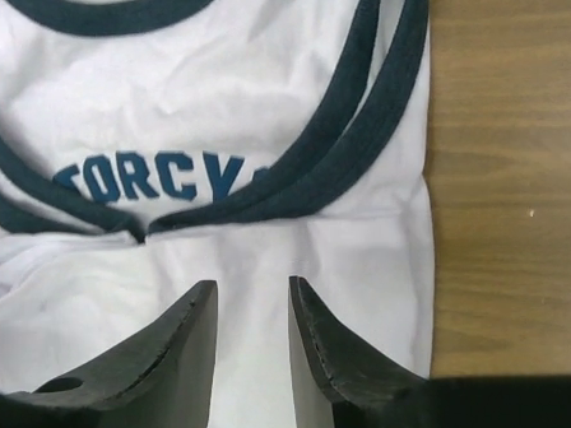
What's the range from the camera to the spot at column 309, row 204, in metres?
Around 0.211 metres.
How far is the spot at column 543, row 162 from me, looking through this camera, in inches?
Looks like 7.4 inches.
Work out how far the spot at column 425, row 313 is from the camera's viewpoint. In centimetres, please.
Somewhere near 20.8 centimetres.
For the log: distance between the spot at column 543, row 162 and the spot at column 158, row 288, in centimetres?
About 16.5 centimetres.
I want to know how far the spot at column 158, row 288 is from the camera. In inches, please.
The depth is 8.8 inches.
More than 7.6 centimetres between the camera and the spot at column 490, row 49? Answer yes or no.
Yes.
